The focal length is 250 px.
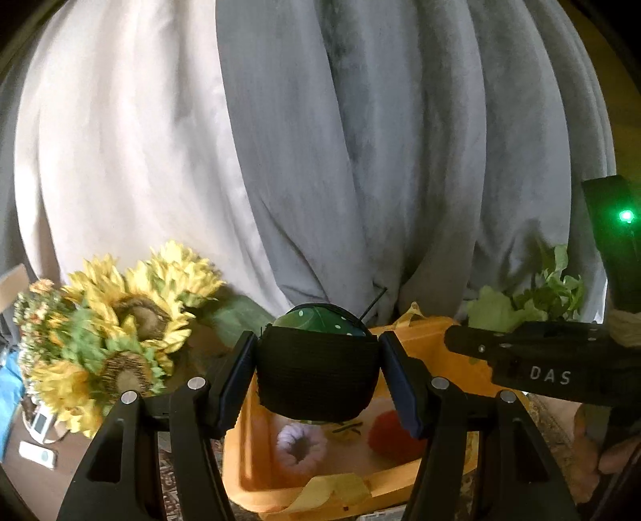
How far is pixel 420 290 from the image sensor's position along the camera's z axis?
343mm

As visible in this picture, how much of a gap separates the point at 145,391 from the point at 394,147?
351 mm

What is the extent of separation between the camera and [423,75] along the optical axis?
0.781ft

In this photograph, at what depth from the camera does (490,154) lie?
0.29 m

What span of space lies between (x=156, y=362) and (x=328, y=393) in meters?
0.14

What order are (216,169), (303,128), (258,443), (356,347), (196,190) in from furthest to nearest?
1. (216,169)
2. (196,190)
3. (303,128)
4. (258,443)
5. (356,347)

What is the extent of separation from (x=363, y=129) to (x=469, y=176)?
140mm

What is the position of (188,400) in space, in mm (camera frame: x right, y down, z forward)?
(-40, 40, 62)

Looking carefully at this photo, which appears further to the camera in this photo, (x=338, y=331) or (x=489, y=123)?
(x=489, y=123)

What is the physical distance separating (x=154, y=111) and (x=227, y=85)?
11.6cm

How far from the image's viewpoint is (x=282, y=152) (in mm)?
257

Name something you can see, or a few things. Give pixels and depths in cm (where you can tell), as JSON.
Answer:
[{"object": "leafy plant", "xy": [533, 297]}, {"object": "red ball", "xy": [395, 437], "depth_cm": 23.5}, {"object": "black toy", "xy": [317, 375], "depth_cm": 8.7}, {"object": "pale ring", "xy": [301, 445]}, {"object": "orange bin", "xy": [401, 477]}]

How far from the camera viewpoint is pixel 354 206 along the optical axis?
0.916 feet

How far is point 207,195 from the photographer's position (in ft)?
0.90

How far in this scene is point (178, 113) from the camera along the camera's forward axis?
21.2 cm

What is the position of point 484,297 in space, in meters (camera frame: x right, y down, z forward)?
(0.131, 0.020, 0.160)

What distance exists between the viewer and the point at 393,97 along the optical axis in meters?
0.24

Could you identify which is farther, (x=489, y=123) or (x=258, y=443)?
(x=489, y=123)
